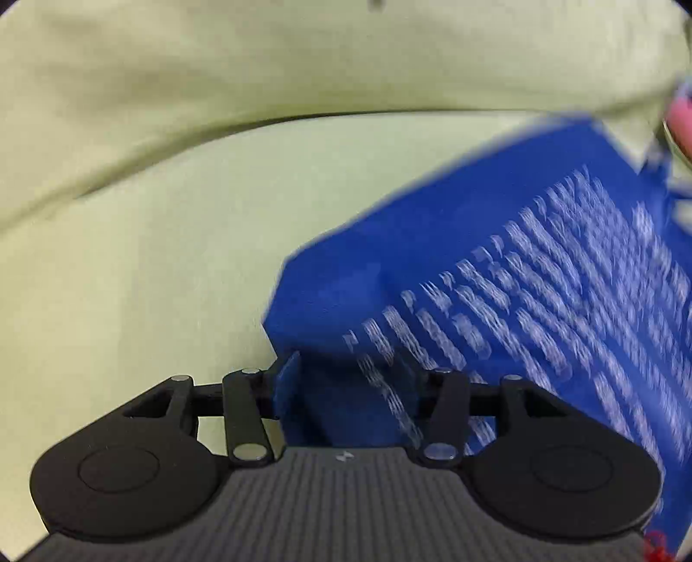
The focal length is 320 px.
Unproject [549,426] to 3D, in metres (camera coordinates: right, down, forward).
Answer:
(0.048, 0.033, 0.062)

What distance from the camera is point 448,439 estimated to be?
6.5 cm

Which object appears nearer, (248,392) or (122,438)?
(122,438)

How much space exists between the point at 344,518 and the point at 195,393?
0.233 feet

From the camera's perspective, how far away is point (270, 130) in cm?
34.3

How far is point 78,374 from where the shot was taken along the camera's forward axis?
0.610 feet

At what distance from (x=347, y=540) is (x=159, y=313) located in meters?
0.230

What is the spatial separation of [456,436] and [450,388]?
2.7 centimetres

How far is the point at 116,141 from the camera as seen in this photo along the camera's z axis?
0.276 meters

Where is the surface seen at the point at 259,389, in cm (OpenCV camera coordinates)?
(-3.0, 3.4, 10.2)

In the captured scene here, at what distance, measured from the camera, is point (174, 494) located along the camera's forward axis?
0.044 m

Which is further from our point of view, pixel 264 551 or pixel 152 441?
pixel 152 441

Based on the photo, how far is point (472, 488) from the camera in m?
0.049

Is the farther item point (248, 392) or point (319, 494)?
point (248, 392)

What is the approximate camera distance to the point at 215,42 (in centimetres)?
23.1

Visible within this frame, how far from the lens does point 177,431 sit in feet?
0.205

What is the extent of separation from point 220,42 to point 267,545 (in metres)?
0.367
